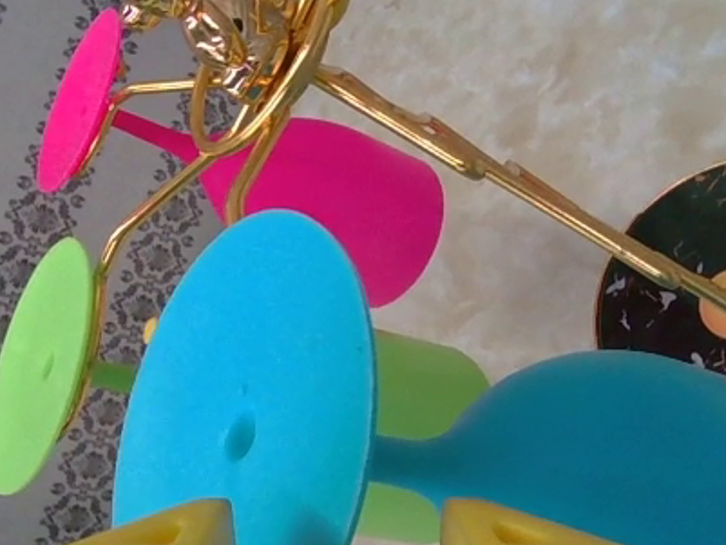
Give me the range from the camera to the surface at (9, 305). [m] Around 0.710 m.
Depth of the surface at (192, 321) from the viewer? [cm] Its depth is about 13.5 cm.
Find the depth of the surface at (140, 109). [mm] I'd say 779 mm.
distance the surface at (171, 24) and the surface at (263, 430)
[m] Roughly 0.778 m.
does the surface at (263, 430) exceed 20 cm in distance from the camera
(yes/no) No
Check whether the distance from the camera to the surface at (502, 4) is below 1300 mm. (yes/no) Yes
